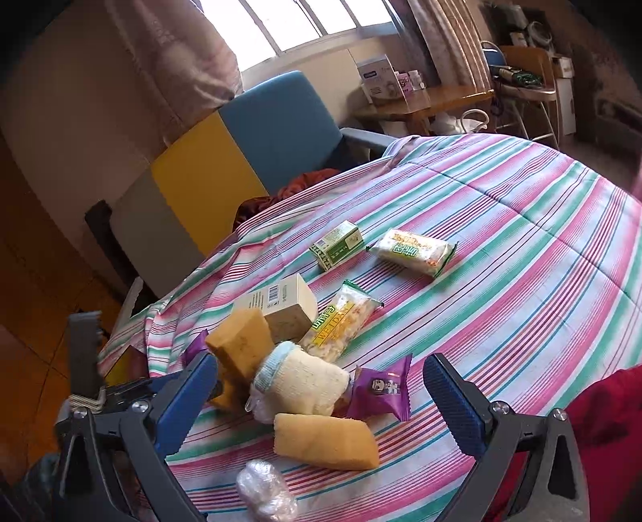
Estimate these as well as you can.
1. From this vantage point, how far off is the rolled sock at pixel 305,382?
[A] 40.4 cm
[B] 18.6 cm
B
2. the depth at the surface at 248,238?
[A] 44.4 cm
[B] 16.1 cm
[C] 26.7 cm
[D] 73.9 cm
A
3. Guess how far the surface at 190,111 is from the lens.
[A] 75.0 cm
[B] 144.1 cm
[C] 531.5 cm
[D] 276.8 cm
A
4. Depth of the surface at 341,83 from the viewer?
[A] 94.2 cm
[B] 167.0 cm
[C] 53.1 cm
A
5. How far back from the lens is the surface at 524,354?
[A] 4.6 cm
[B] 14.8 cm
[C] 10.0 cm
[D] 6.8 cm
B
